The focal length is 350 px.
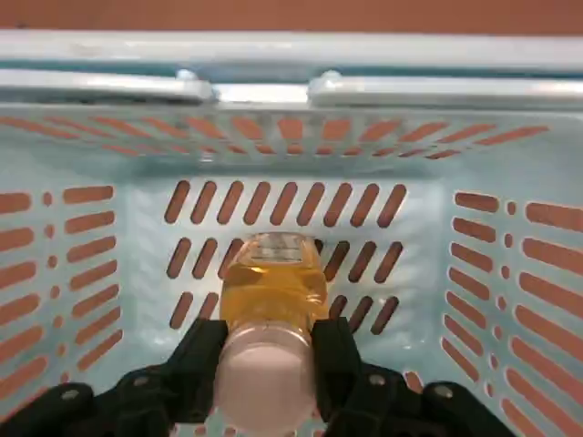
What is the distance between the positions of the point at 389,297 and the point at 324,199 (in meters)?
0.10

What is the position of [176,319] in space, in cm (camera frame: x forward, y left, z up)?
(30.5, 10.3, -8.4)

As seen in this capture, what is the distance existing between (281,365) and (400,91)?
0.09m

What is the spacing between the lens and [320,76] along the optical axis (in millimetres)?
108

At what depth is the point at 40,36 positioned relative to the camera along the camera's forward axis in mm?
103

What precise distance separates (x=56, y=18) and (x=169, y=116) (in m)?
0.23

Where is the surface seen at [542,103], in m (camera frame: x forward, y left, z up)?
(0.109, -0.077, 0.037)

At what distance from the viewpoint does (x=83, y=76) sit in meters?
0.11

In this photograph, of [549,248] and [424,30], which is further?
[424,30]

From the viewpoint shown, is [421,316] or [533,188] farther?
[421,316]

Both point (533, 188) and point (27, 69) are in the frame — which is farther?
point (533, 188)

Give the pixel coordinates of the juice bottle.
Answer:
(271, 291)

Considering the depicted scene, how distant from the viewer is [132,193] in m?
0.28

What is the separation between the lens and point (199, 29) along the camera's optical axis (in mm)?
272

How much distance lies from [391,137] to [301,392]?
123mm

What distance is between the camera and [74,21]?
0.891 feet

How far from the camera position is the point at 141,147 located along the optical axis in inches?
8.94

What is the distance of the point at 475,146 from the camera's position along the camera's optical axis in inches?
7.52
